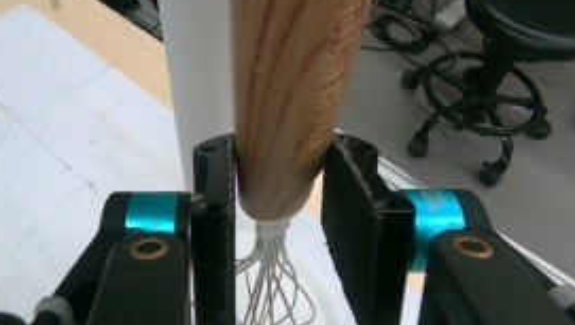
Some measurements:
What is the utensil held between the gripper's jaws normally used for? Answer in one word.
Whisking
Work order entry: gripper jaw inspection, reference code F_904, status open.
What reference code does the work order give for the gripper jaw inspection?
The reference code is F_904.
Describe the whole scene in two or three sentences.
A black gripper with shiny teal bands holds a wire whisk by its brown wood-grained handle, with the wires pointing down. Behind it are a scuffed white surface and a pale upright object. A black wheeled stool and some dark cables are on the grey floor in the background.
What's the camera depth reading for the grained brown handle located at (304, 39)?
79mm
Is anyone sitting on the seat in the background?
No, it's empty.
